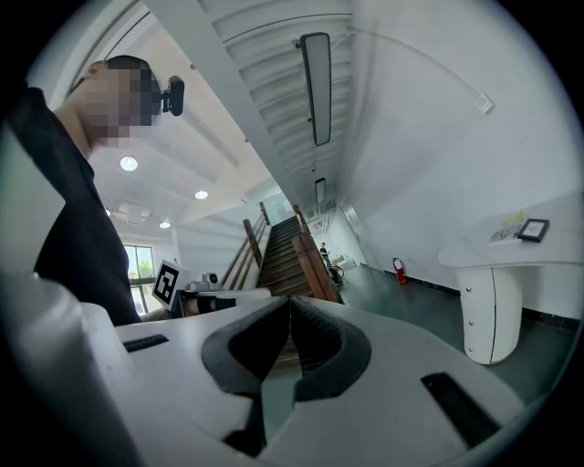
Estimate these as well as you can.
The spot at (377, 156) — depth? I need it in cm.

Approximately 147.5cm

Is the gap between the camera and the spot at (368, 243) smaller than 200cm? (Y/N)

N

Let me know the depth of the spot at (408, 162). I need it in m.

Approximately 1.042m

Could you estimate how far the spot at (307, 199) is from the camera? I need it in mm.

Approximately 3921mm

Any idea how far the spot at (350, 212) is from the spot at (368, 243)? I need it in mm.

Approximately 938mm

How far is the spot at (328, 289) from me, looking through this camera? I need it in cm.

Approximately 108.2cm

